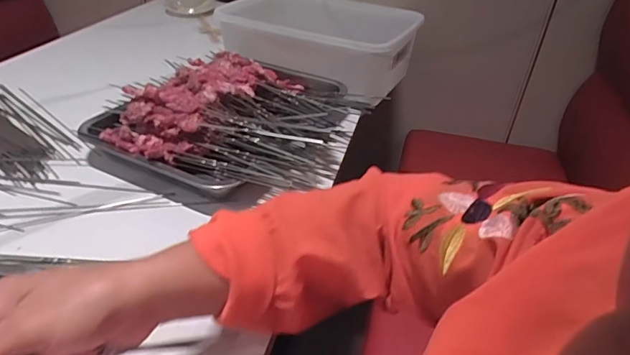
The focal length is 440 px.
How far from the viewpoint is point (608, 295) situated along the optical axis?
7.63 inches

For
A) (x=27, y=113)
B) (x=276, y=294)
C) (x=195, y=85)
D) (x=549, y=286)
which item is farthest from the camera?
(x=27, y=113)

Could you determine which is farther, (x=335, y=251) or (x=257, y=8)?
(x=257, y=8)

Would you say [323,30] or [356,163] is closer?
[323,30]

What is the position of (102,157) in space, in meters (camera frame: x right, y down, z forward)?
(-0.285, -0.026, 0.593)

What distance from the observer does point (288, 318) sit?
1.061 feet

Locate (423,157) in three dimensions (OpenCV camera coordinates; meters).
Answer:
(0.381, -0.072, 1.548)

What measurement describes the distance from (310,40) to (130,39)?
1.894 ft

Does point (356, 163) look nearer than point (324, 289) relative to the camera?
No

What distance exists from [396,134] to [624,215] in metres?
1.297

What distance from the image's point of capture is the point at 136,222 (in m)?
0.513

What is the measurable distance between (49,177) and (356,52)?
0.484 meters

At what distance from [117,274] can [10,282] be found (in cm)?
6.0

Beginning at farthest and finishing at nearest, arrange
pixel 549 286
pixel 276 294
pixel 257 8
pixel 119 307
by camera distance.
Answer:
pixel 257 8 → pixel 276 294 → pixel 119 307 → pixel 549 286

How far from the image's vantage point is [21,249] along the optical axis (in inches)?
18.07

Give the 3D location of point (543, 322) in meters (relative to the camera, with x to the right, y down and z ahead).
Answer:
(0.107, 0.068, 0.207)

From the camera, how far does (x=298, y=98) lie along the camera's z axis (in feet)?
2.084

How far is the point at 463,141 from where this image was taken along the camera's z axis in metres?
1.523

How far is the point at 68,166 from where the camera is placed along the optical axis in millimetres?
581

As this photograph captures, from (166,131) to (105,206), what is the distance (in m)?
0.119

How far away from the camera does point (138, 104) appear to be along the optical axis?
1.931 ft

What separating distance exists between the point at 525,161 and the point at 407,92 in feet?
1.986

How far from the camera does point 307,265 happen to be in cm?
30.8
